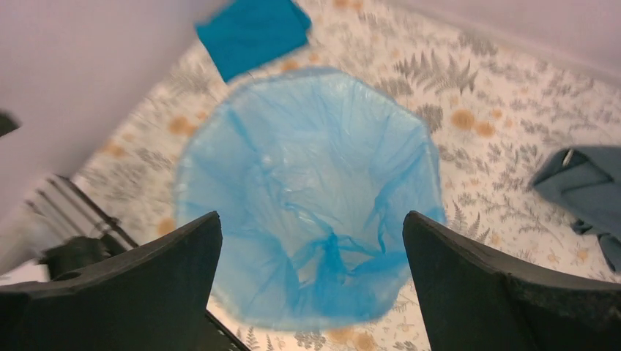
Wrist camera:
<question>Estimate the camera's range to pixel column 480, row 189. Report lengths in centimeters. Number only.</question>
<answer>51.4</answer>
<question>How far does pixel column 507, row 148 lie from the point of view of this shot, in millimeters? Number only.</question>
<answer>529</answer>
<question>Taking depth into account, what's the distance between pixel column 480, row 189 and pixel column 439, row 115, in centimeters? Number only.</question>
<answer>14.9</answer>
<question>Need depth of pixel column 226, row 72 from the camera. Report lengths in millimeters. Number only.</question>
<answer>678</answer>
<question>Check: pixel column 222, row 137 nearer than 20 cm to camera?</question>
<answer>No.</answer>
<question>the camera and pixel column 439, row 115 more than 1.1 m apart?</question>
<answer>No.</answer>
